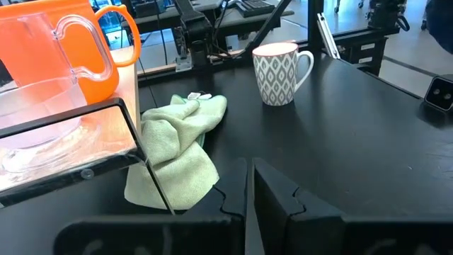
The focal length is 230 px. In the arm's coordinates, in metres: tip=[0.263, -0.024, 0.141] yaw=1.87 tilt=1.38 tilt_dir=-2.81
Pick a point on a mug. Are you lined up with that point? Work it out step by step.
Mug: pixel (274, 76)
Spot straight below the gripper: below the image
Gap right in the image ≈ 0.063 m
Gap up in the image ≈ 0.328 m
Image right, in the arm's axes = (cos(yaw), sin(yaw)) = (cos(1.87), sin(1.87)) = (-0.295, 0.956)
Image up, in the arm's axes = (-sin(yaw), cos(yaw)) = (-0.956, -0.295)
Move = gap right · image right + gap up · image up = 0.063 · (-0.295, 0.956) + 0.328 · (-0.956, -0.295) = (-0.332, -0.037) m
Target = tip + move = (0.263, -0.024) + (-0.332, -0.037) = (-0.069, -0.061) m
Length of the move = √((-0.332)² + (-0.037)²) = 0.334 m
Lined up (within 0.02 m)? 0.334 ≥ 0.02, so no
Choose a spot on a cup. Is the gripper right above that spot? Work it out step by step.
Cup: pixel (48, 103)
Spot straight below the gripper: below the image
Gap right in the image ≈ -0.118 m
Gap up in the image ≈ 0.044 m
Image right, in the arm's axes = (cos(yaw), sin(yaw)) = (cos(1.87), sin(1.87)) = (-0.295, 0.956)
Image up, in the arm's axes = (-sin(yaw), cos(yaw)) = (-0.956, -0.295)
Move = gap right · image right + gap up · image up = -0.118 · (-0.295, 0.956) + 0.044 · (-0.956, -0.295) = (-0.007, -0.126) m
Target = tip + move = (0.263, -0.024) + (-0.007, -0.126) = (0.256, -0.150) m
Length of the move = √((-0.007)² + (-0.126)²) = 0.126 m
Lined up (within 0.02 m)? 0.126 ≥ 0.02, so no
